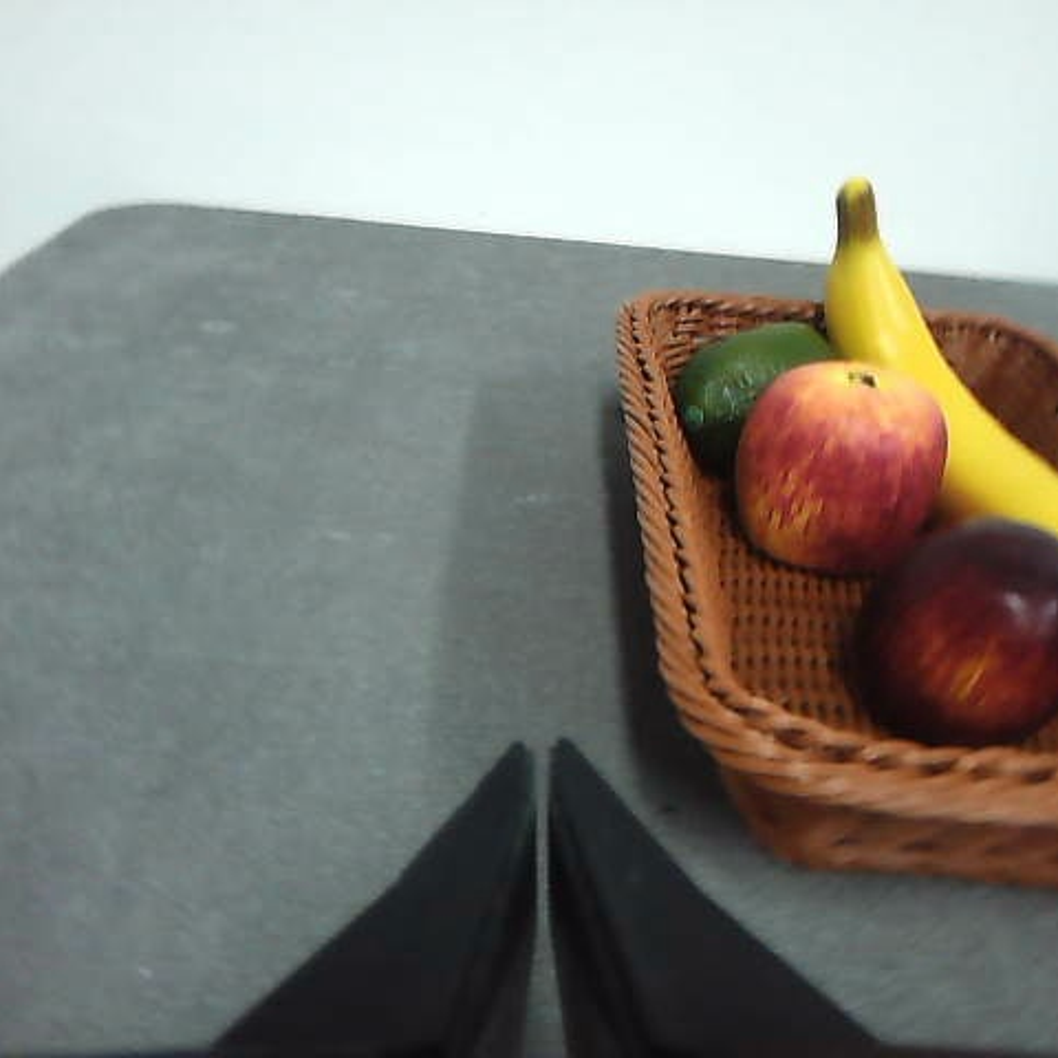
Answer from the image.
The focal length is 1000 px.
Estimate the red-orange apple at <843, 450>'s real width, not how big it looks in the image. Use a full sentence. To fit around the red-orange apple at <843, 450>, the fingers should spread 0.066m.
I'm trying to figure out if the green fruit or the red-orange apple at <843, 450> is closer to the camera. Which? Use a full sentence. When the green fruit and the red-orange apple at <843, 450> are compared by distance to the camera, the closer is the red-orange apple.
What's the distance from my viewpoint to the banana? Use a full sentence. The camera is separated from the banana by 0.352m.
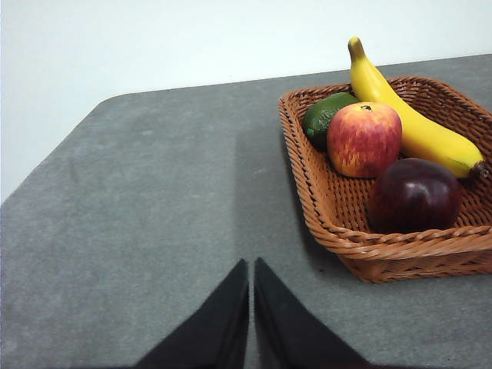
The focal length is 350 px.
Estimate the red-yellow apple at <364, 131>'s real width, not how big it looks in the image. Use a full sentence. To fit around the red-yellow apple at <364, 131>, the fingers should spread 0.066m.
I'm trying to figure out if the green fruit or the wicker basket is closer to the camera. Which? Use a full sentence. When the green fruit and the wicker basket are compared by distance to the camera, the closer is the wicker basket.
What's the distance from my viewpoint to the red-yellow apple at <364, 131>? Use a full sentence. The camera is separated from the red-yellow apple at <364, 131> by 0.311m.
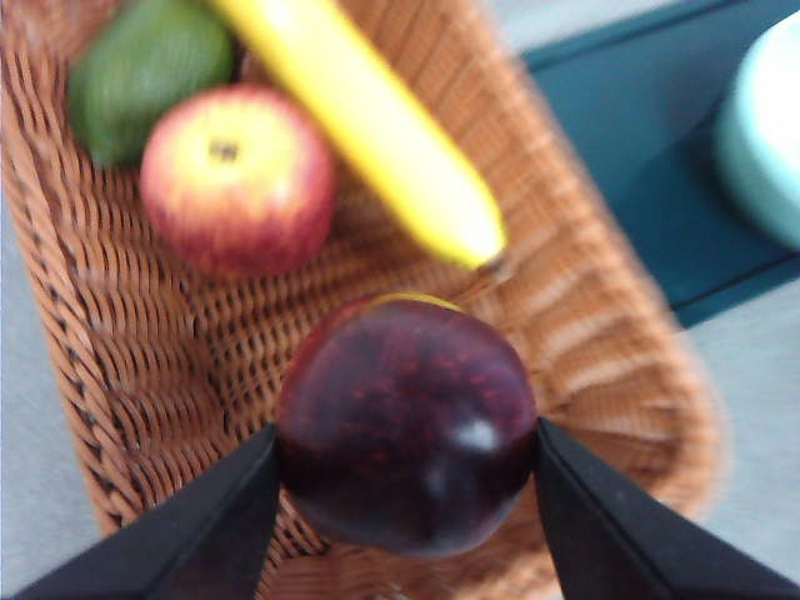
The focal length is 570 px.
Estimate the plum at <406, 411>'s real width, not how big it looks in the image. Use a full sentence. To fit around the plum at <406, 411>, the fingers should spread 0.049m.
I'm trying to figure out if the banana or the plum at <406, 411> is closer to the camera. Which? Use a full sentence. When the banana and the plum at <406, 411> are compared by distance to the camera, the closer is the plum.
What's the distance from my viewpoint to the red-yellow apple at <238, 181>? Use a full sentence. The camera is separated from the red-yellow apple at <238, 181> by 0.190m.
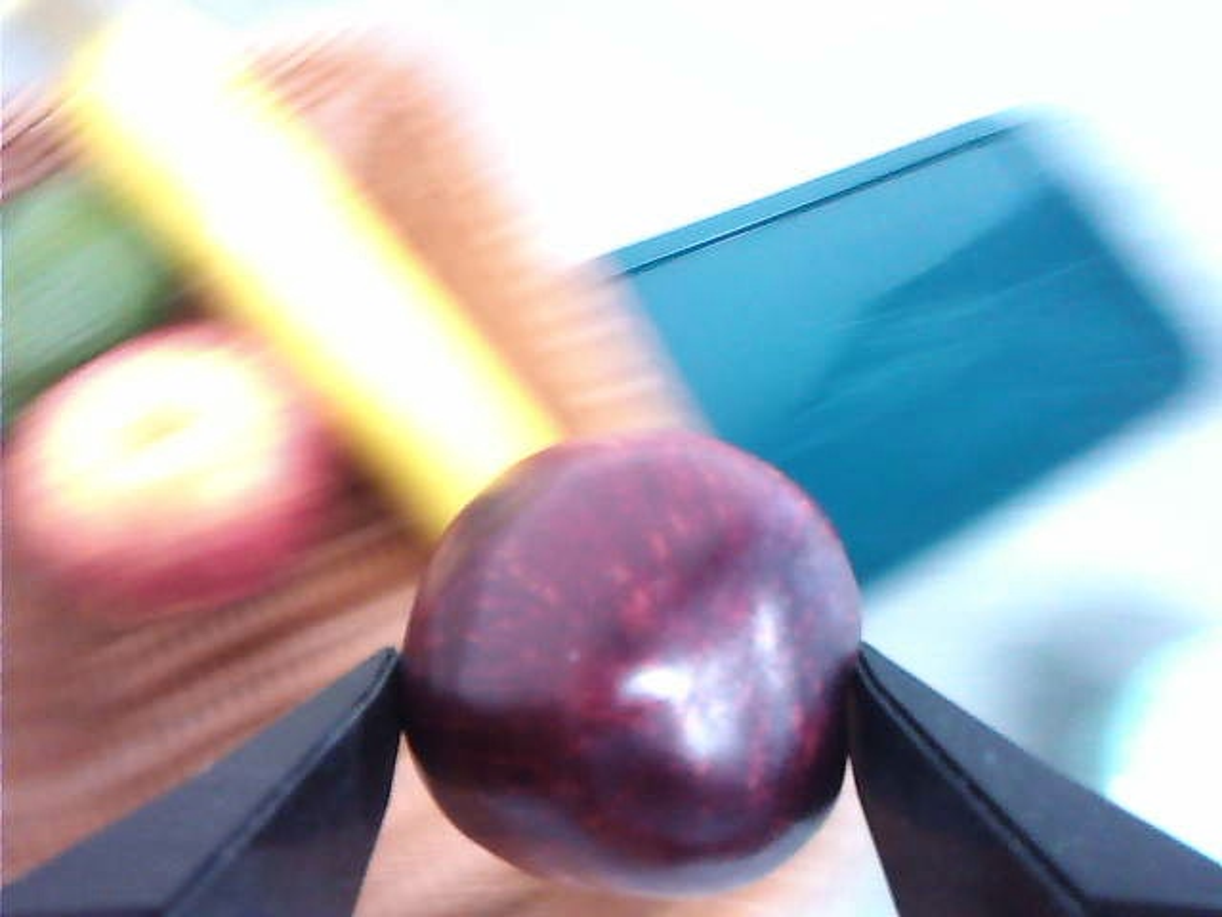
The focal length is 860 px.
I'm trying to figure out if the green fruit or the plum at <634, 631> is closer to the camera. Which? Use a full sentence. When the green fruit and the plum at <634, 631> are compared by distance to the camera, the closer is the plum.
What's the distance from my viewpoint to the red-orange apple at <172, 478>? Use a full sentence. The camera is separated from the red-orange apple at <172, 478> by 0.197m.
